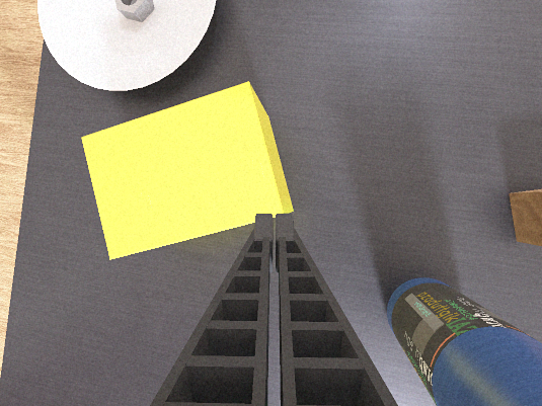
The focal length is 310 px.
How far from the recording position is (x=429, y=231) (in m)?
0.231

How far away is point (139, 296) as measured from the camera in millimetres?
263

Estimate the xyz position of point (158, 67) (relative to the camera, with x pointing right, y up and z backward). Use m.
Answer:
(-0.088, 0.107, -0.244)

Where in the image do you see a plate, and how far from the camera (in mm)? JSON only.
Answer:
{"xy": [114, 37], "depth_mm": 261}

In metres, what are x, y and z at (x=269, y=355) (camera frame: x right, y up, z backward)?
(-0.001, -0.120, -0.247)

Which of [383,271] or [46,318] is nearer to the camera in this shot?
[383,271]

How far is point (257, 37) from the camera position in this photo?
248 mm

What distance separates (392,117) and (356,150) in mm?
35

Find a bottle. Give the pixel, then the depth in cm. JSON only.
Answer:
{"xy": [487, 371], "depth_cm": 12.0}

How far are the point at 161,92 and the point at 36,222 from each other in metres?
0.162

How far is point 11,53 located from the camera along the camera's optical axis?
101.2cm

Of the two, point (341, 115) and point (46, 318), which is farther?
point (46, 318)

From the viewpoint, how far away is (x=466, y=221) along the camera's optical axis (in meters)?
0.227

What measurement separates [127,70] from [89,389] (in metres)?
0.272

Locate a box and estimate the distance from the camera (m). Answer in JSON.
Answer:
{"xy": [186, 171], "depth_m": 0.177}

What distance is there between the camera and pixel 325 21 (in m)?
0.241

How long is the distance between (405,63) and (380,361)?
221mm

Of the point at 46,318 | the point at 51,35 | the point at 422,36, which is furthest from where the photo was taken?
the point at 46,318

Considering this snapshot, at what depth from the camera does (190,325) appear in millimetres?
256

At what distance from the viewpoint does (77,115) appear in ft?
0.889
